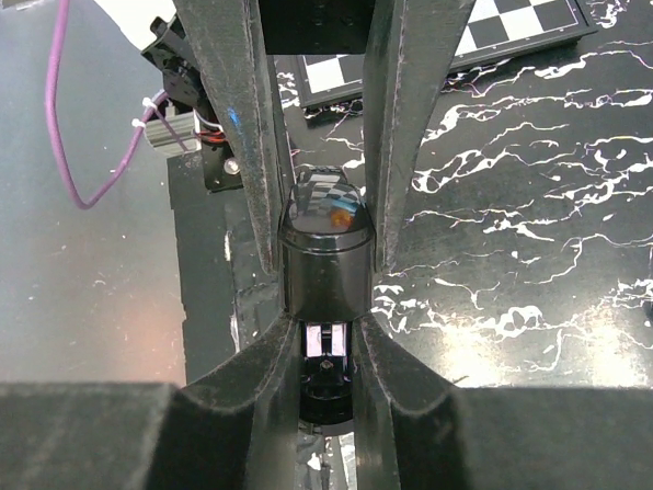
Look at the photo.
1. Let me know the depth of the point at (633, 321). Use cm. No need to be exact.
Roughly 37 centimetres
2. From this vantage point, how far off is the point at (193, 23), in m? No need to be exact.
Roughly 0.09 metres
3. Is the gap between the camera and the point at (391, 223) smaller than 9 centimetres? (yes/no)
No
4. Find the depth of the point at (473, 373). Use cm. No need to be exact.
Roughly 38 centimetres
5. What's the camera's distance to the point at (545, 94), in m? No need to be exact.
Roughly 0.45 metres
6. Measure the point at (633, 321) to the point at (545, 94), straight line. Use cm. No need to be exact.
Roughly 24 centimetres
